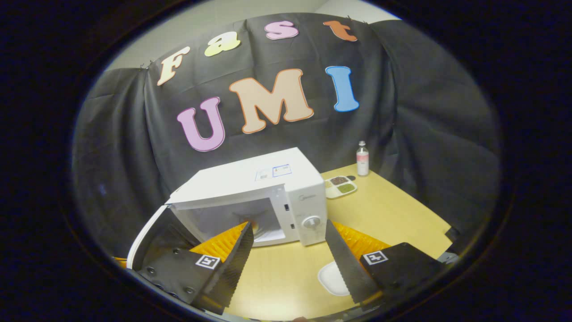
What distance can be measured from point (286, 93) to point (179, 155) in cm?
73.5

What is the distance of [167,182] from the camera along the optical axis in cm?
74.2

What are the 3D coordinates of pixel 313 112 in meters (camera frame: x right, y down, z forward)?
(0.139, -0.294, 0.668)

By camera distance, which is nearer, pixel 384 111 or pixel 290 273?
pixel 290 273

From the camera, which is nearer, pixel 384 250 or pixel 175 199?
pixel 384 250

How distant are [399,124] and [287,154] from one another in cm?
79.9

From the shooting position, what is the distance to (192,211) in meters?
0.365

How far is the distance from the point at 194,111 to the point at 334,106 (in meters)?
0.754

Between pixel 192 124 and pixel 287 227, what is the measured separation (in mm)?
741

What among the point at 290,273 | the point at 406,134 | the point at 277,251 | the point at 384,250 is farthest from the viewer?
the point at 406,134

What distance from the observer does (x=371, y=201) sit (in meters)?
0.469

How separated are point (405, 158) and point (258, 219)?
97.5 centimetres

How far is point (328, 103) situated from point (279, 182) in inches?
22.93

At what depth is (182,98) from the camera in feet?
1.849

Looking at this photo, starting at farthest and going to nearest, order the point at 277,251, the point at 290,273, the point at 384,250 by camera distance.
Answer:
the point at 277,251 > the point at 290,273 > the point at 384,250

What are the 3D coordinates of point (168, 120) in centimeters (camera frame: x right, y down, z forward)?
(-70.3, -30.0, 59.9)

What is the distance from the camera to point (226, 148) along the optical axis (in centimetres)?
70.5

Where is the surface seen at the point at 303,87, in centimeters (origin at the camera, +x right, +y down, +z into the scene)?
(8.6, -43.0, 61.1)

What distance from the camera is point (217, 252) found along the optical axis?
0.257 feet

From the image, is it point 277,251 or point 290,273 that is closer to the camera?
point 290,273

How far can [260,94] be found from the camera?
60.4 centimetres

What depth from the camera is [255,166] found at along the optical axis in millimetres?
424

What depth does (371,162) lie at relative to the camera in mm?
804
